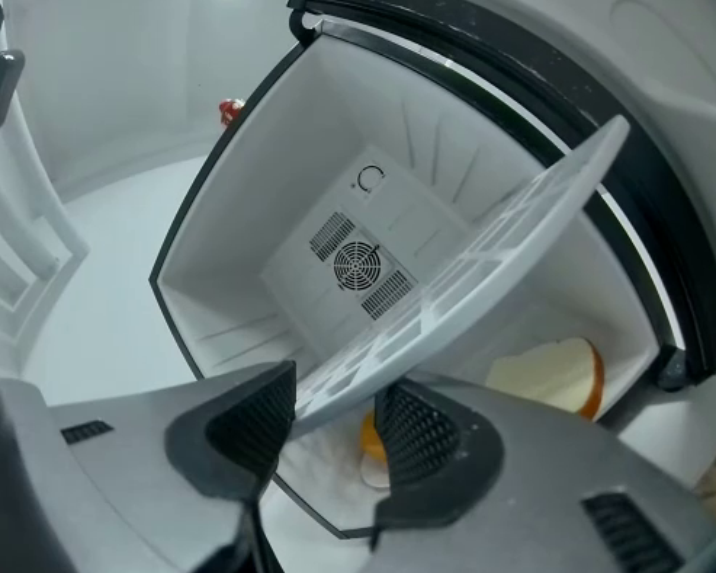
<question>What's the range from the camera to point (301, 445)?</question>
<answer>Roughly 25.5 cm.</answer>
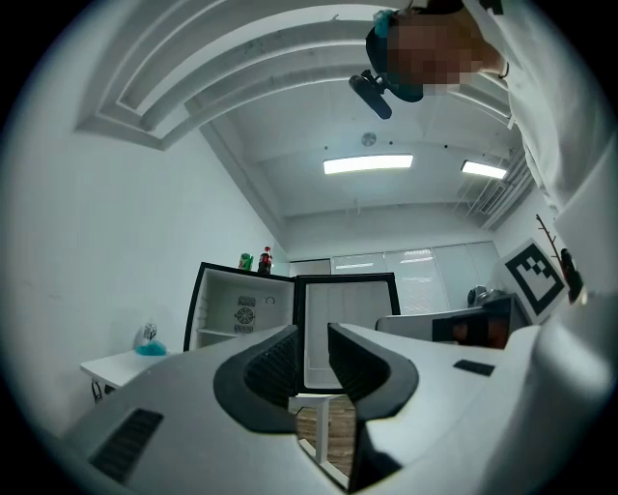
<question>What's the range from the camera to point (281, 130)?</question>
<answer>Roughly 164.2 cm.</answer>
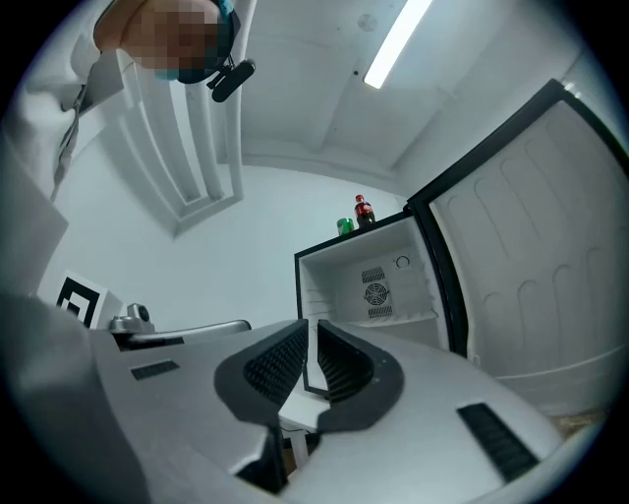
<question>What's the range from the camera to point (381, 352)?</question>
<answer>Roughly 6.0 cm.</answer>
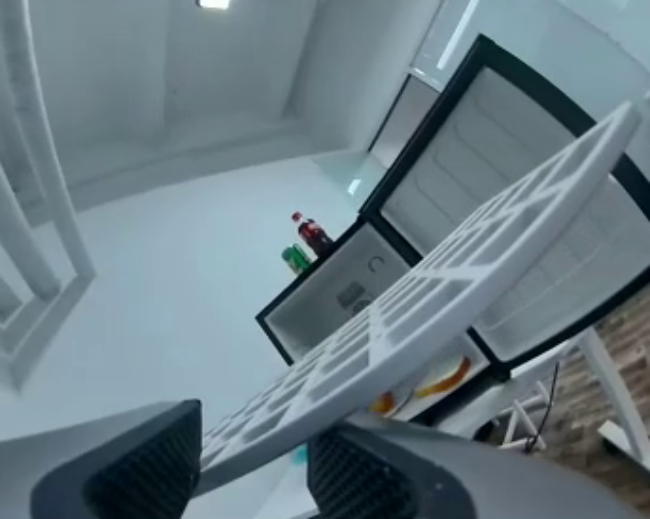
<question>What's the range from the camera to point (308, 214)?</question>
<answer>Roughly 195.3 cm.</answer>
